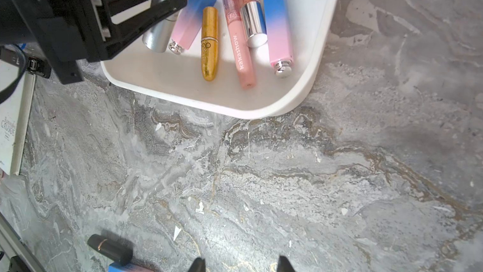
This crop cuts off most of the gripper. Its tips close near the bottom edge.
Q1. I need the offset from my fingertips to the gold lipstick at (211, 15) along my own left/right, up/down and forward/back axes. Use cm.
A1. left: 3.6 cm / up: 10.5 cm / forward: 20.5 cm

